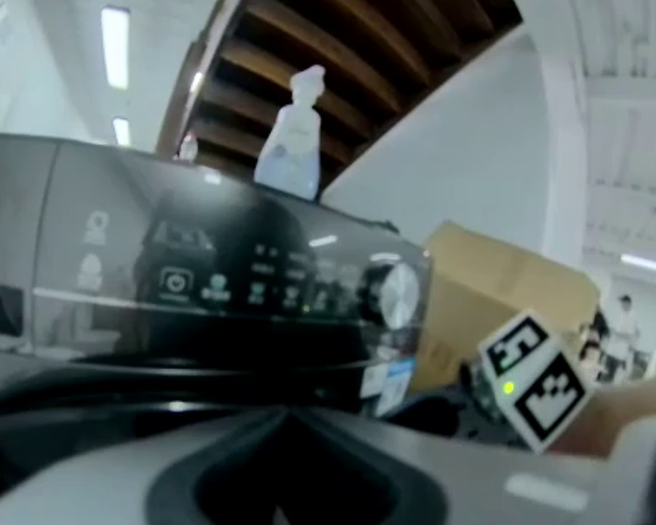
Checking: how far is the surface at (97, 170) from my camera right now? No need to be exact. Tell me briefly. Estimated at 102 millimetres.
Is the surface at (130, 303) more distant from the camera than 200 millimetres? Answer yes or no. no
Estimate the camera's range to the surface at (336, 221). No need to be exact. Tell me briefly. It's roughly 201 millimetres from the lens.
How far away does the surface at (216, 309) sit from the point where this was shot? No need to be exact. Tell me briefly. 147 millimetres from the camera.
